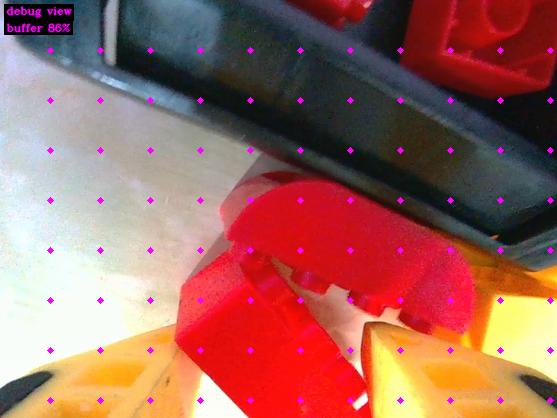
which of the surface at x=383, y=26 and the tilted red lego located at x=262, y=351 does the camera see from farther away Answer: the surface at x=383, y=26
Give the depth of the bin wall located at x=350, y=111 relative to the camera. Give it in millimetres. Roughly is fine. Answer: 63 mm
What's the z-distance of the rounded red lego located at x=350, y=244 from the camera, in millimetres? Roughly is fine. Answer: 74 mm
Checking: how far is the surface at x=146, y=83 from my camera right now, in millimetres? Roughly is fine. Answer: 60 mm
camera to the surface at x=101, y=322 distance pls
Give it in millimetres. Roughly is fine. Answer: 97 mm
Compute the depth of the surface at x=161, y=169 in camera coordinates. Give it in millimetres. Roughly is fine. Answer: 95 mm
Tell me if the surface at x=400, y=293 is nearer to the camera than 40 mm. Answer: no
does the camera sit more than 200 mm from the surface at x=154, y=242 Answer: no
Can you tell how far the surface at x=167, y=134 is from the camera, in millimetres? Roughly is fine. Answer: 94 mm
